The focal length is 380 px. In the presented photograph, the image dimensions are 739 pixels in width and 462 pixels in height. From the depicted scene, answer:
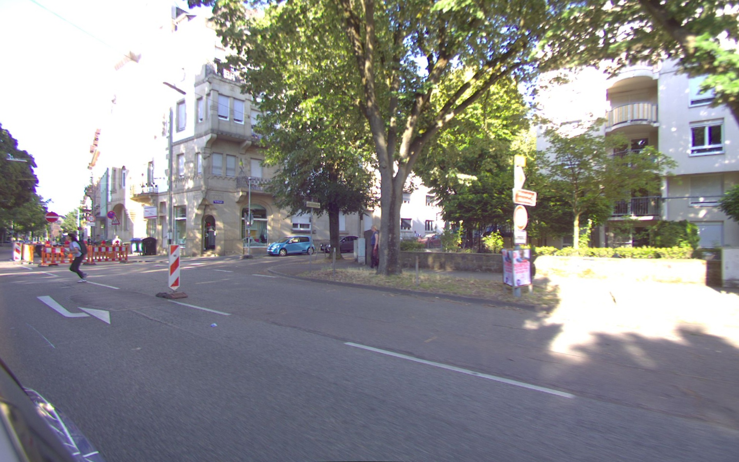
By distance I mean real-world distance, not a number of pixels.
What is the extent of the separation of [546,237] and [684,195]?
24.2 ft

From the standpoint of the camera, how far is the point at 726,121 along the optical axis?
781 inches

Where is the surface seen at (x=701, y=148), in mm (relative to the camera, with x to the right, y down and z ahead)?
(18029, -4235, 20514)

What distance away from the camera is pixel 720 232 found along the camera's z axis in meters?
20.6

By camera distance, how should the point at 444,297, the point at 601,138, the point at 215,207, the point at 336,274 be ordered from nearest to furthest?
the point at 444,297 → the point at 336,274 → the point at 601,138 → the point at 215,207

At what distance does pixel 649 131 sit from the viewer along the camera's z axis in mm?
22533

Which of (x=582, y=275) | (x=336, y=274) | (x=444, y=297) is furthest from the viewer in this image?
(x=336, y=274)

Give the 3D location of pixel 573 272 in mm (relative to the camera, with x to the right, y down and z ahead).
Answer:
(6671, 1329, 12223)

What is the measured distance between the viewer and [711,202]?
21009mm

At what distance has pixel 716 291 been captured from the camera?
9.57 metres

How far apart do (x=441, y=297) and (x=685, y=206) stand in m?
19.8

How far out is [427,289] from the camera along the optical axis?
36.0 ft

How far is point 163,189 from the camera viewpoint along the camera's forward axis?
30568mm

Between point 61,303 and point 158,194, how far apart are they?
79.2 feet

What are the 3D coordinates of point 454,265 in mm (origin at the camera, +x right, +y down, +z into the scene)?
(3500, 1352, 14790)

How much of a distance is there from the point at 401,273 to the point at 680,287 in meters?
7.76

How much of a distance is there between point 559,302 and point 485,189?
1769 centimetres

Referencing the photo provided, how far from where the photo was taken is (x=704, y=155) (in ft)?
66.7

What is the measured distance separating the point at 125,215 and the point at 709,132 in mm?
41758

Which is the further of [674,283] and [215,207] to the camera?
[215,207]

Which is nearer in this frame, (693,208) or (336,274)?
(336,274)

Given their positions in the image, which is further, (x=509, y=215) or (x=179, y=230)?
(x=179, y=230)

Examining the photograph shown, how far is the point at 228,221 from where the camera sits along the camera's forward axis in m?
28.3
